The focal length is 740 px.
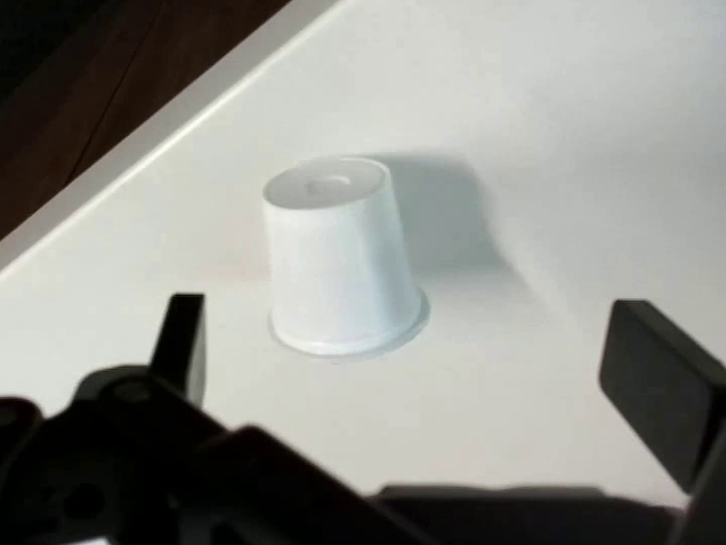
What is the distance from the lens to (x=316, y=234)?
7.96 inches

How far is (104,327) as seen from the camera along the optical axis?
10.55 inches

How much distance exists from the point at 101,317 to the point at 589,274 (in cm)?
17.3

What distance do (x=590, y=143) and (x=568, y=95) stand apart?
1.8 cm

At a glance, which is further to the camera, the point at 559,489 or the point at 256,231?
the point at 559,489

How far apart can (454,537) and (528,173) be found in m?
0.165

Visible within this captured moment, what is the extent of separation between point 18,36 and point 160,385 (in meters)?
1.112

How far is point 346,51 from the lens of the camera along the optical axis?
0.209 metres

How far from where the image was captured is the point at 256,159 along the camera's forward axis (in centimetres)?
22.8

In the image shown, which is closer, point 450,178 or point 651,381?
point 651,381

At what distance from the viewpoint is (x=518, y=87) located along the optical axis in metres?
0.219

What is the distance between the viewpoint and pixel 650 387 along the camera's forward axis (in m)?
0.150

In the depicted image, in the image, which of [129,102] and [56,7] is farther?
[56,7]

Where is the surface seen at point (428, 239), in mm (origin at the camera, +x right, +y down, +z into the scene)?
(21, -11, 252)

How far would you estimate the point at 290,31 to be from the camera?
8.28 inches

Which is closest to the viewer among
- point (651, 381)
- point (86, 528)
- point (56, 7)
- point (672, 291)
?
point (86, 528)

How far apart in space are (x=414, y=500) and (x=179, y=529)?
1.21 inches

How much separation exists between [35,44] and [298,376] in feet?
3.204

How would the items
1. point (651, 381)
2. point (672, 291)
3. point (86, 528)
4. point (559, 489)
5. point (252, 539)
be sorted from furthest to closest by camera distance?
point (559, 489) → point (672, 291) → point (651, 381) → point (86, 528) → point (252, 539)

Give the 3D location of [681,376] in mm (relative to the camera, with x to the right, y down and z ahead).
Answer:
(55, 18, 139)

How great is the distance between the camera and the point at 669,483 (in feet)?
1.113

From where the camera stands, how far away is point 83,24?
103.4 centimetres

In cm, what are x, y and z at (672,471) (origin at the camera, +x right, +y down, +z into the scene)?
(5.5, 3.5, 14.3)
